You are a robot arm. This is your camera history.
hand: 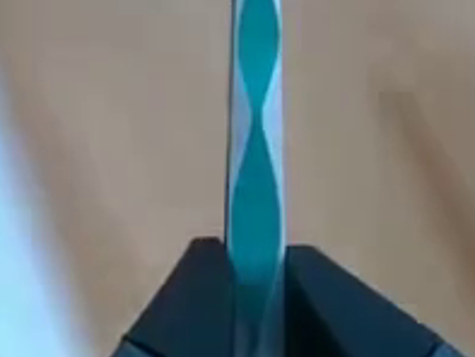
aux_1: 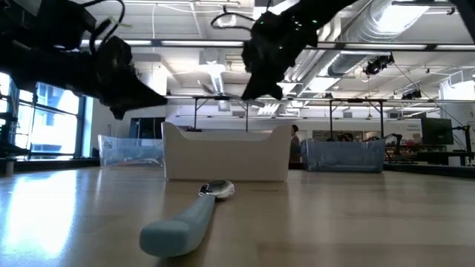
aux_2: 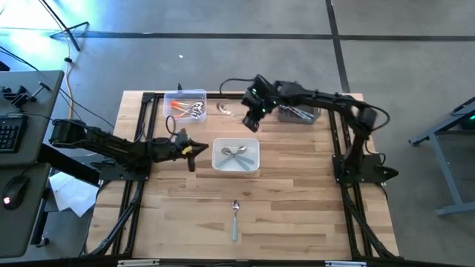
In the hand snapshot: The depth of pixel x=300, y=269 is 9.4 cm.
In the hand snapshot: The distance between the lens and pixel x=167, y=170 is 24.5 cm.
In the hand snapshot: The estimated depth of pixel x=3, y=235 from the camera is 24.8 cm.
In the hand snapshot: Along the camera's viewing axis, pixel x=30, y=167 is 25.2 cm out.
